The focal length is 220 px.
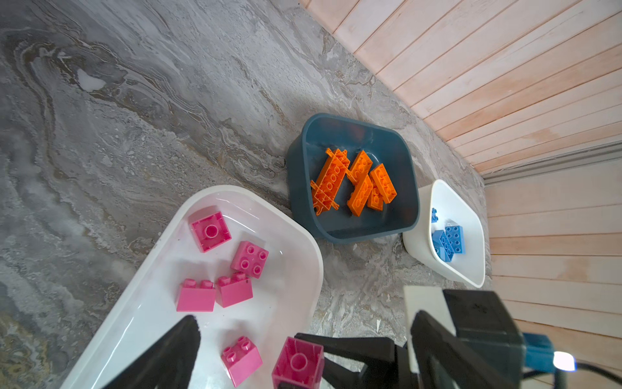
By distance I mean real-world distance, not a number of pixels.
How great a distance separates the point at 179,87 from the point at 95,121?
0.09 metres

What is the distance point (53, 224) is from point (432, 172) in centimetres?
68.8

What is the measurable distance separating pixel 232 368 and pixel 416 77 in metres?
0.64

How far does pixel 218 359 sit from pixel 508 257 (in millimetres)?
920

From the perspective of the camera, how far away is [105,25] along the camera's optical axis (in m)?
0.23

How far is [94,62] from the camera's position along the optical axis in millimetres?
220

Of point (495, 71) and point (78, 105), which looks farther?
point (495, 71)

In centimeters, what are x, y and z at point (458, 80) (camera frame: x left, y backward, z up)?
(-37.2, -52.3, 27.1)

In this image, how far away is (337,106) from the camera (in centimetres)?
41.1

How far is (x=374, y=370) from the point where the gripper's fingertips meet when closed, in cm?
12.2

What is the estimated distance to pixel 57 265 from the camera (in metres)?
0.18

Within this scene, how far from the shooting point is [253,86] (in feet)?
1.04

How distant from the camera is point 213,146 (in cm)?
27.1

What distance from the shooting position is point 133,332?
197mm

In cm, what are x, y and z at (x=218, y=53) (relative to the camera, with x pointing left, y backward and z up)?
(11.6, -29.5, 18.7)

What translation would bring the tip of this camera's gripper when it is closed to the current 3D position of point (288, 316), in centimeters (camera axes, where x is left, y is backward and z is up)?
(1.8, -16.0, -7.5)

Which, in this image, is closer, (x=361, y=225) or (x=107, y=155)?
(x=107, y=155)

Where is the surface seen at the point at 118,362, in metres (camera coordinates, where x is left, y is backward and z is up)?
(0.161, -0.188, -0.131)

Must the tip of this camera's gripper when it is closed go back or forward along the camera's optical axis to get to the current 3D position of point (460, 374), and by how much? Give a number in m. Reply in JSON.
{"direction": "back", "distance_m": 0.029}

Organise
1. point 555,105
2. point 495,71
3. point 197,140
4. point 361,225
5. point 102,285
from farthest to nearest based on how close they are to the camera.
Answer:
point 555,105 → point 495,71 → point 361,225 → point 197,140 → point 102,285

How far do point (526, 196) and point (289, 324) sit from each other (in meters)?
0.92

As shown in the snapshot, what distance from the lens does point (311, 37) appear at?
0.40m

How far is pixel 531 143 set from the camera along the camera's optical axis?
0.66 metres

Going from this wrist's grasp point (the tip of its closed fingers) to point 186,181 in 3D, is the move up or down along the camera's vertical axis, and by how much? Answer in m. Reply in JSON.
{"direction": "up", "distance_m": 0.072}

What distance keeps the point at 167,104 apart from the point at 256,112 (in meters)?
0.11

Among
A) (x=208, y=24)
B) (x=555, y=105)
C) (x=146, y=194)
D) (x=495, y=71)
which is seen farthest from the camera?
(x=555, y=105)
